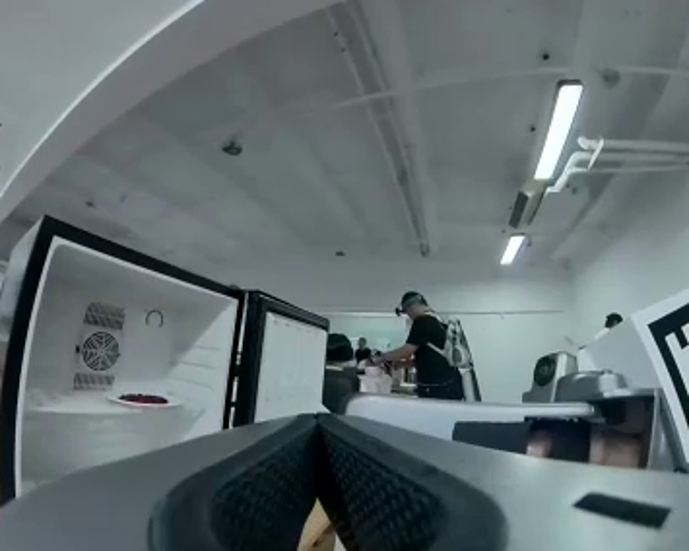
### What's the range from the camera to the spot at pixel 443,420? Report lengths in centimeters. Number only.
10.1

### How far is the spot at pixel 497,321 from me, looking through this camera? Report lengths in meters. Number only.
5.076

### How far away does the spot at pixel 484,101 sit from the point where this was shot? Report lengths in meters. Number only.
2.388

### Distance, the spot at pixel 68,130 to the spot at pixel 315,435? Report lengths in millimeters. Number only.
1994

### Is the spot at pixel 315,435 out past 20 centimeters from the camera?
no

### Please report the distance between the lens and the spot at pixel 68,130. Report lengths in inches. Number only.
43.4

